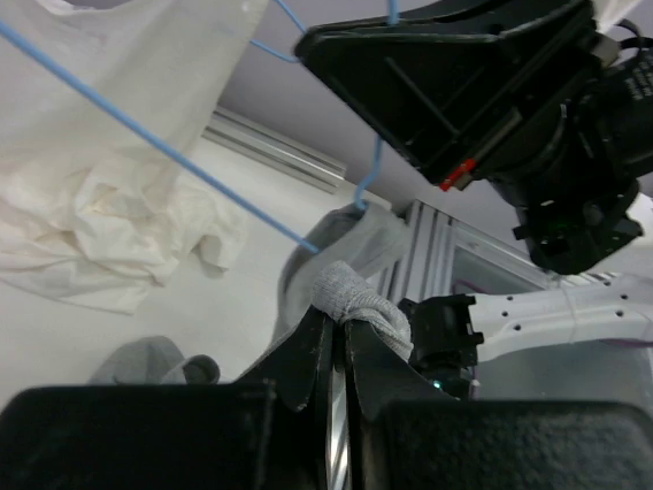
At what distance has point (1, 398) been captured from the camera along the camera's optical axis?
434 mm

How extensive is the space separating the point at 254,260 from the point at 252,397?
589mm

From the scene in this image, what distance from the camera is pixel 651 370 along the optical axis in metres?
0.766

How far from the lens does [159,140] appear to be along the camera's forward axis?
1.596 ft

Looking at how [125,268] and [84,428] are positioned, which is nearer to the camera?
[84,428]

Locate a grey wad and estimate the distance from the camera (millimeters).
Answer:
[356,299], 122 millimeters

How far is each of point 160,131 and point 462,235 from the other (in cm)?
53.0

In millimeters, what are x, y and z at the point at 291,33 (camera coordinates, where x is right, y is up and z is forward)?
(-48, 289, 615)

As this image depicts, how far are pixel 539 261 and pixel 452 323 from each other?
199 millimetres

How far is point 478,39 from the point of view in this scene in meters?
0.181

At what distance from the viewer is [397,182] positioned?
2.530 feet

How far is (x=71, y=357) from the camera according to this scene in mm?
476

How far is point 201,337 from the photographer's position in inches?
21.09

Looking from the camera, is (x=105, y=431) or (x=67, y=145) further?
(x=67, y=145)

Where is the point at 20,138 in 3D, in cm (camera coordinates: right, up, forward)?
(-32.8, 11.4, 48.2)

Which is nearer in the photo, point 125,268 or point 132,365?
point 132,365

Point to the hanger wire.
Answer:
(156, 146)

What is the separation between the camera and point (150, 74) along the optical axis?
16.84 inches

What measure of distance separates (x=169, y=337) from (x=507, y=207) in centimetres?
56.8
